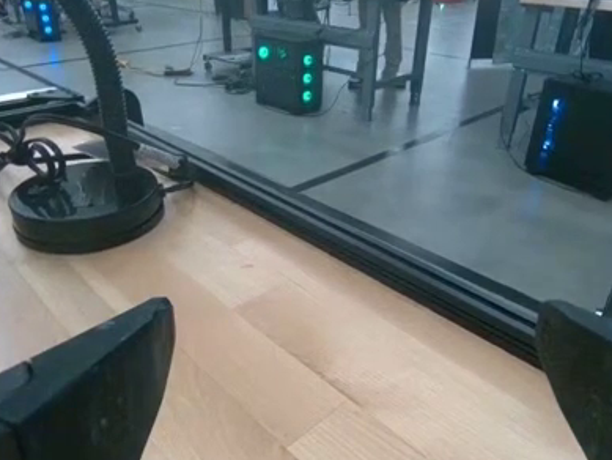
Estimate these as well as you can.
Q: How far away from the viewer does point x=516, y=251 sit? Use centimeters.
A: 195 centimeters
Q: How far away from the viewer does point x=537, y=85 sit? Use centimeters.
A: 280 centimeters
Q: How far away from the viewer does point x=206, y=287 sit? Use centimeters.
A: 38 centimeters
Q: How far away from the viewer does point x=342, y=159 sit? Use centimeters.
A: 274 centimeters
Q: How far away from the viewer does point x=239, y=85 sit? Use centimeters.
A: 400 centimeters
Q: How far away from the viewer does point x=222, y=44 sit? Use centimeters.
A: 454 centimeters
